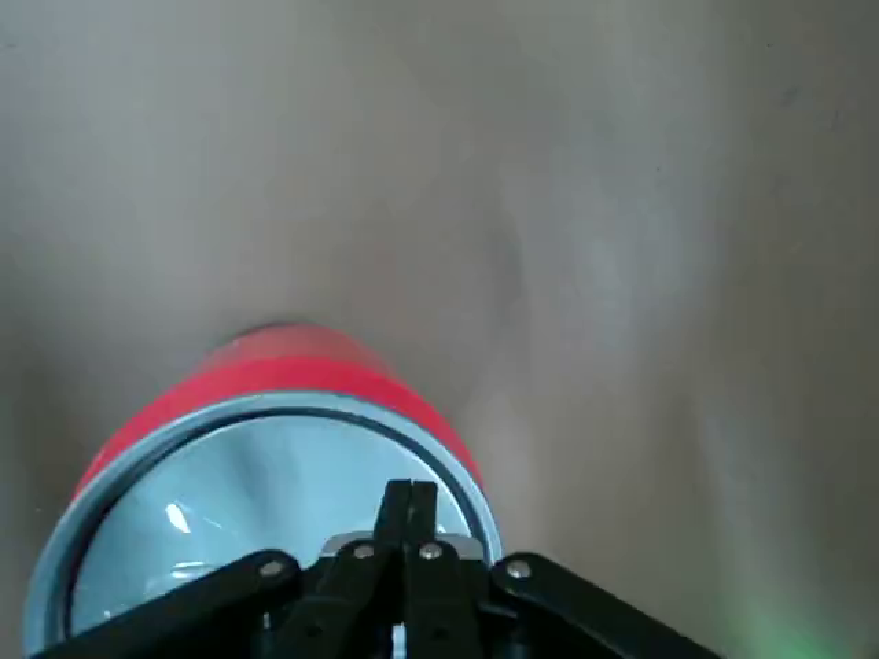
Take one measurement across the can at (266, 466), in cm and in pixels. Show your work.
Actual span: about 13.2 cm
Opposite edges: (69, 506), (452, 430)
Span in pixels = sqrt((452 - 69)^2 + (506 - 430)^2) = 390 px
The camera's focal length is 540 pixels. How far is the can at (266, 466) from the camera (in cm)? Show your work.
Distance from the camera = focal length * actual span / span in pixels = 540 * 13.2 / 390 = 18.3 cm
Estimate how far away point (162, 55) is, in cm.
35.1
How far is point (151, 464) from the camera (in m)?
0.18
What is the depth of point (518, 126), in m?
0.41
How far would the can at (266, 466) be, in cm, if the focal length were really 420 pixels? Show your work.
Distance from the camera = focal length * actual span / span in pixels = 420 * 13.2 / 390 = 14.2 cm
